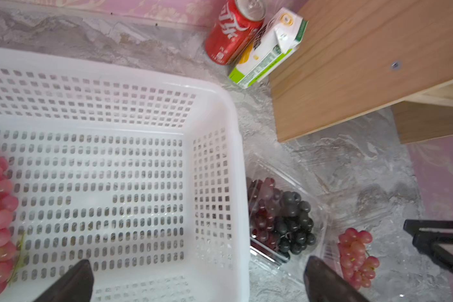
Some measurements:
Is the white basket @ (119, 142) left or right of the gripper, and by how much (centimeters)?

Left 11.8 cm

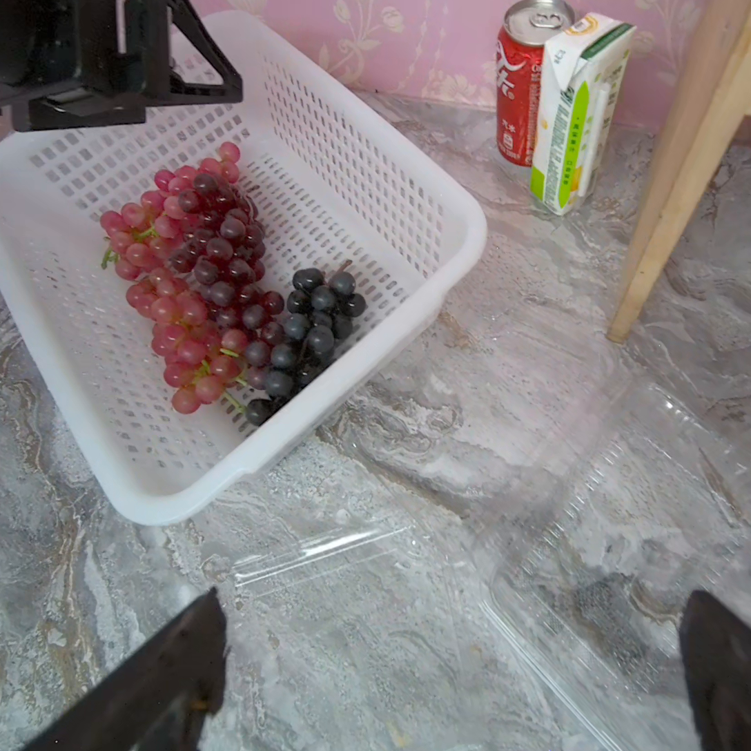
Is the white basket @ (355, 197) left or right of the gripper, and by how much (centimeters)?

Left 8.2 cm

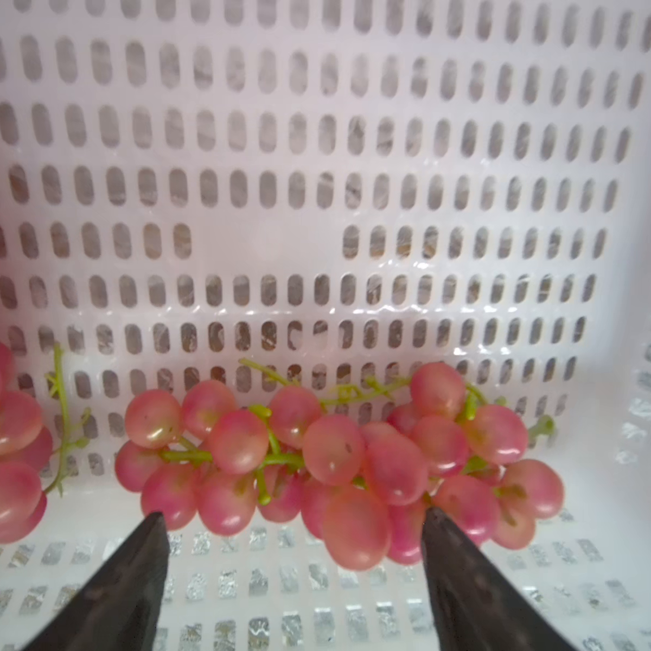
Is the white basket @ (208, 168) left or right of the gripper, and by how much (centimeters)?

Left 2.8 cm

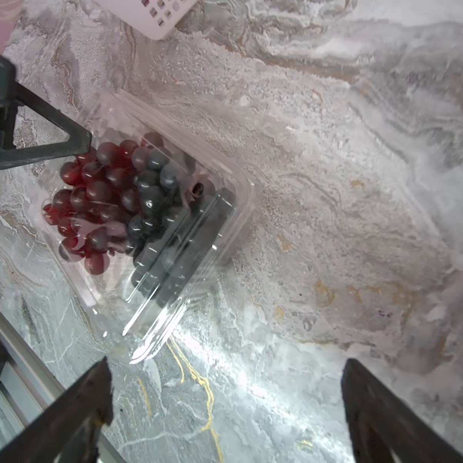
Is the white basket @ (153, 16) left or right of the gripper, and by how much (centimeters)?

Left 7.1 cm

